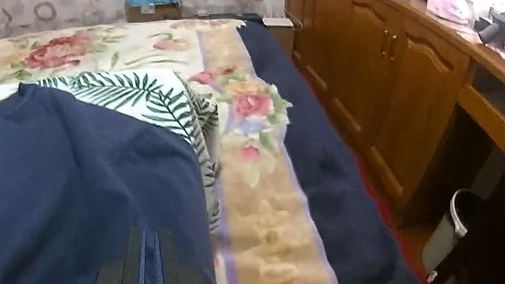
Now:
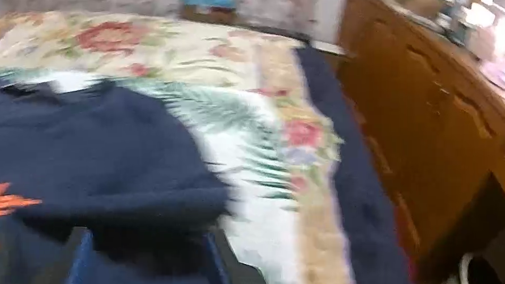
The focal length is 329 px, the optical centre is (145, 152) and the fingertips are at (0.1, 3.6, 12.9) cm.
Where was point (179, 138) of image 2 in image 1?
[89, 122]
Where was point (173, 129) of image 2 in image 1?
[82, 114]
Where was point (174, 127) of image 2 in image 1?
[83, 113]
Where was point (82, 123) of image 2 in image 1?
[3, 125]
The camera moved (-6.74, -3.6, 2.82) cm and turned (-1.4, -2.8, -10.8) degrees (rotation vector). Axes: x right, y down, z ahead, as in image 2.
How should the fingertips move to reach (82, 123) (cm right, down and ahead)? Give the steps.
In image 1: (3, 125)
Lens distortion: too large to triangulate
Estimated depth ≈ 28.6 cm
Right of the camera = (x − centre x) × depth ÷ focal length = (82 − 145) × 28.6 ÷ 329 = -5.5 cm
Down from the camera = (y − centre y) × depth ÷ focal length = (123 − 152) × 28.6 ÷ 329 = -2.5 cm
From the fingertips = (right, down, depth) − fingertips = (-5.5, -2.5, 28.6) − (0.1, 3.6, 12.9) = (-5.6, -6.1, 15.7) cm
Between the fingers? no
